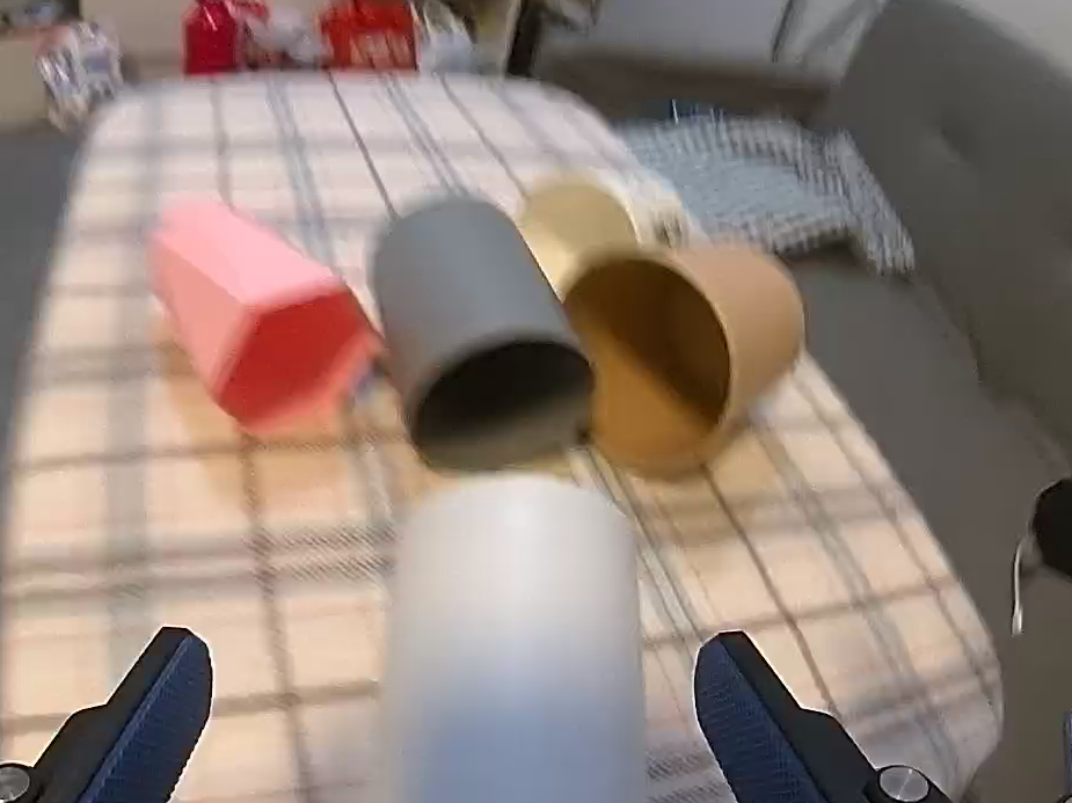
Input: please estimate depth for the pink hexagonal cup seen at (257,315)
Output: 0.225 m.
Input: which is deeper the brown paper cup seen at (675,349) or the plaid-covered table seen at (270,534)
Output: The brown paper cup.
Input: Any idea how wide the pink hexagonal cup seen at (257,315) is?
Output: 0.057 m.
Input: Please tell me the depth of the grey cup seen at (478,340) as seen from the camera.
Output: 0.225 m.
